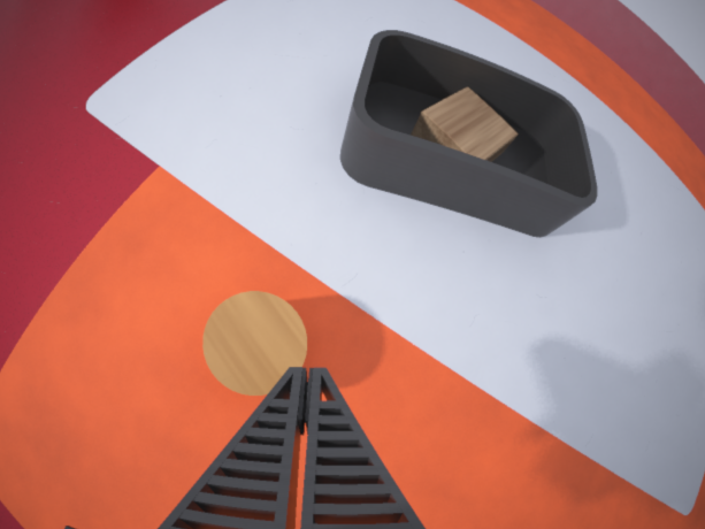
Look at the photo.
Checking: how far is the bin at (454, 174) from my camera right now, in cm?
Estimated at 20.0 centimeters.
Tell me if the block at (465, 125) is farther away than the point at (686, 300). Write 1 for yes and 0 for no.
0
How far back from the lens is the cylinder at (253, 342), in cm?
About 16.3 centimeters from the camera.
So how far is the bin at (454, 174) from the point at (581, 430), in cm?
Roughly 19.6 centimeters.
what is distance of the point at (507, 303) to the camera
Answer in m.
Estimated at 0.222 meters.
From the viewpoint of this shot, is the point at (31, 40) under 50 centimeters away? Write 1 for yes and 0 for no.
0
